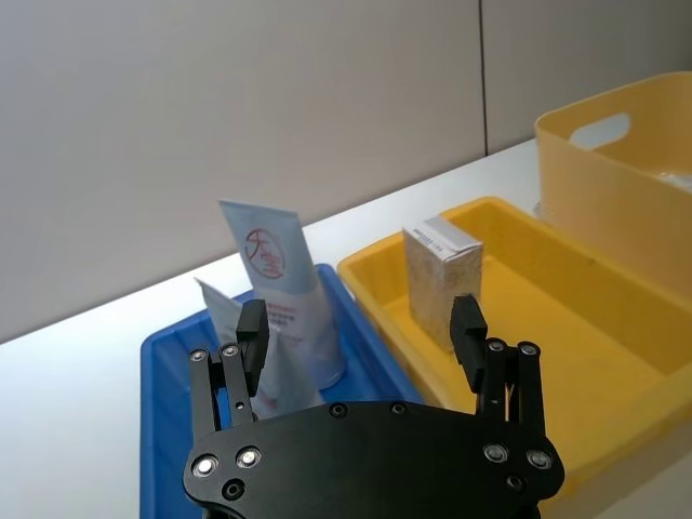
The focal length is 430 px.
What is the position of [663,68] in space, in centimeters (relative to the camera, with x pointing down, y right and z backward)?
(-32.0, 52.9, -70.1)

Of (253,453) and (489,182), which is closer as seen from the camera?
(253,453)

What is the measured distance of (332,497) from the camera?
0.313ft

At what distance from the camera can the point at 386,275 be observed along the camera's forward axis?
413 mm

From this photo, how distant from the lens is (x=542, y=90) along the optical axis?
64.5cm

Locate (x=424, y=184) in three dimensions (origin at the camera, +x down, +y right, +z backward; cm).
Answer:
(-11.3, 11.7, -63.0)

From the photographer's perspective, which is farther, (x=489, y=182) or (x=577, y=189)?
(x=489, y=182)

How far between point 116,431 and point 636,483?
0.399 metres

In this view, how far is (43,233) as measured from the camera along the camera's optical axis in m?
0.468

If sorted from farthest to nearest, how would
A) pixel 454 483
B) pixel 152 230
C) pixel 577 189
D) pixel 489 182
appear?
pixel 489 182, pixel 152 230, pixel 577 189, pixel 454 483

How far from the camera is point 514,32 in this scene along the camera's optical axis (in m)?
0.580

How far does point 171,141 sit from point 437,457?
0.473 m

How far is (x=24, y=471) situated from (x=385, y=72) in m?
0.558

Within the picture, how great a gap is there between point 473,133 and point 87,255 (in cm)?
55.1

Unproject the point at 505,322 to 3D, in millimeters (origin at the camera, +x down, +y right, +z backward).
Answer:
(56, 145, -383)

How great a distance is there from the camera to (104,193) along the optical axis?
18.75 inches

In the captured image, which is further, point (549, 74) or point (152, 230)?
point (549, 74)

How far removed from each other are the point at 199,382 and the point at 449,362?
0.834 feet

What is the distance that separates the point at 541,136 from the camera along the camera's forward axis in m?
0.416

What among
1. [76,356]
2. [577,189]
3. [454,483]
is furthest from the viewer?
[76,356]

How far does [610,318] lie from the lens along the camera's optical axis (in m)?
0.336

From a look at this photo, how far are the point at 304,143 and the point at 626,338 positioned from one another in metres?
0.409

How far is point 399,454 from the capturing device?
0.106 metres
